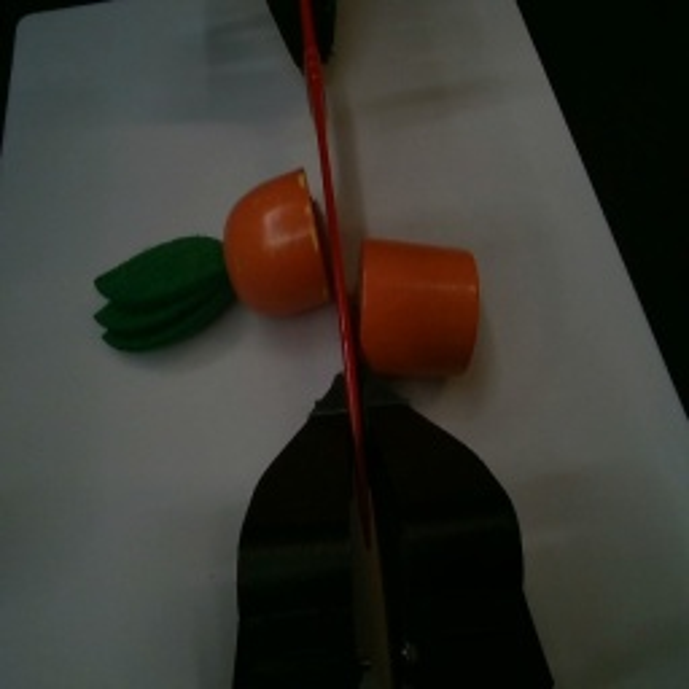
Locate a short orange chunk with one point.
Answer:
(423, 300)

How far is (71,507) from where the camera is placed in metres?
0.14

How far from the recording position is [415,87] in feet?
0.63

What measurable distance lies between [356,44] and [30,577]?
0.672ft

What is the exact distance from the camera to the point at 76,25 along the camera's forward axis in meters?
0.20

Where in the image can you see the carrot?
(281, 243)

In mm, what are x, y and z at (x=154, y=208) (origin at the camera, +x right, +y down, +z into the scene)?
(-77, -43, 172)

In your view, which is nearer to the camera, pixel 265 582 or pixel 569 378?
pixel 265 582

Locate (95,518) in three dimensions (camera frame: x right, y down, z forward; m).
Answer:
(-0.084, 0.043, 0.141)

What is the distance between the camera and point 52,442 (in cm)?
14.7

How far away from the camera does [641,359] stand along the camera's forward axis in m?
0.16

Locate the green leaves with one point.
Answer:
(157, 292)

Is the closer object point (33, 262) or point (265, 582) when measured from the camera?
point (265, 582)

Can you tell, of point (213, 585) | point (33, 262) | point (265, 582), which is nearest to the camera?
point (265, 582)

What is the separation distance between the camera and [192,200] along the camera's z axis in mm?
173

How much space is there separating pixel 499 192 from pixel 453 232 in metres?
0.03

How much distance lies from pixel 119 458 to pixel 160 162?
3.68 inches

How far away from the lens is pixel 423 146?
0.599 feet

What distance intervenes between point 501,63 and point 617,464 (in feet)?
0.47

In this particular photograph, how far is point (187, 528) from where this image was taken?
0.14 meters
